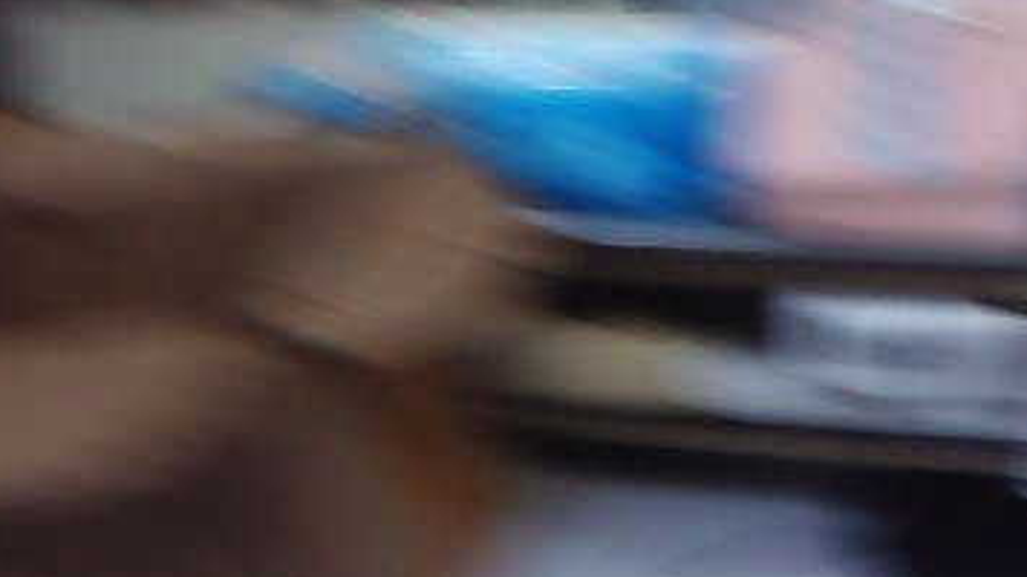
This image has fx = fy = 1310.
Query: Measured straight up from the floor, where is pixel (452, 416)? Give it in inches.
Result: ~2.5 in
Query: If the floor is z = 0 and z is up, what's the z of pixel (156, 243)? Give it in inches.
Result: ~5.0 in
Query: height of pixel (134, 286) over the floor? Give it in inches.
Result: ~4.4 in
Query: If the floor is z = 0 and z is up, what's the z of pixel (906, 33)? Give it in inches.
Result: ~7.1 in
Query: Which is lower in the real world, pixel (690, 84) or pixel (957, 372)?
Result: pixel (957, 372)
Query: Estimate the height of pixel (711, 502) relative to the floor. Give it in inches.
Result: ~0.0 in
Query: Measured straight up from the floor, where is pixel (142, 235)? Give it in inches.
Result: ~5.1 in
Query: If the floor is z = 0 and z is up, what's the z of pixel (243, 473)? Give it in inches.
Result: ~3.2 in
